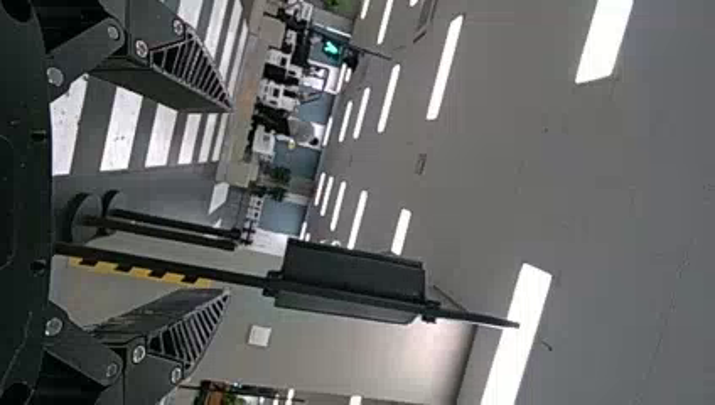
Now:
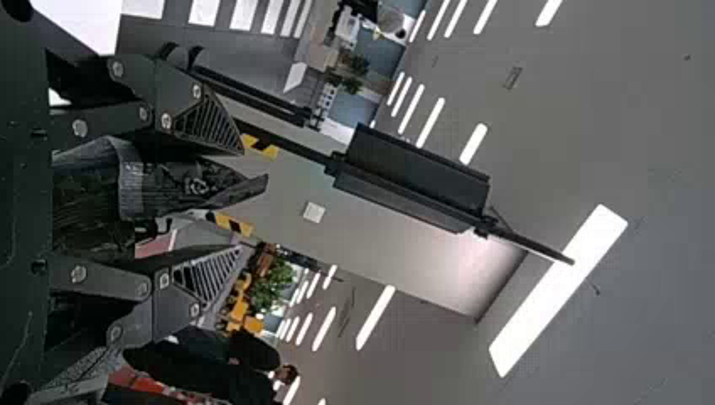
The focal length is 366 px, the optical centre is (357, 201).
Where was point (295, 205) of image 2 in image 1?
[238, 332]
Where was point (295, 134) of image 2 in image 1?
[226, 259]
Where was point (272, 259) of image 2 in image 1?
[220, 396]
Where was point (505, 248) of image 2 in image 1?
[456, 325]
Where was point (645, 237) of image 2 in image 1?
[569, 285]
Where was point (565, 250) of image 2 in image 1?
[509, 315]
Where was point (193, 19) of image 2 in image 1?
[104, 167]
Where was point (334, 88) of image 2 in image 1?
[260, 199]
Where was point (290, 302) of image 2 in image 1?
out of view
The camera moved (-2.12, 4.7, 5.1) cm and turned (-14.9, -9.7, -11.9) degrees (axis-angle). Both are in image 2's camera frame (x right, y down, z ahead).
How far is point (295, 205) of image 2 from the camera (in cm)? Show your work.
Match in image 1: (238, 332)
Lens distortion: small
With the camera's turn undone = (238, 332) rotated by (14.9, 9.7, 11.9) degrees = (295, 211)
Disparity in y = 211 − 205 = 6 px, too small to triangulate
Depth by eye ≈ 250.0 cm
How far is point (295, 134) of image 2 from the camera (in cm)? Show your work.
Match in image 1: (226, 259)
Lens distortion: small
With the camera's turn undone = (226, 259) rotated by (14.9, 9.7, 11.9) degrees = (293, 142)
Disparity in y = 142 − 134 = 8 px, too small to triangulate
Depth by eye ≈ 271.2 cm
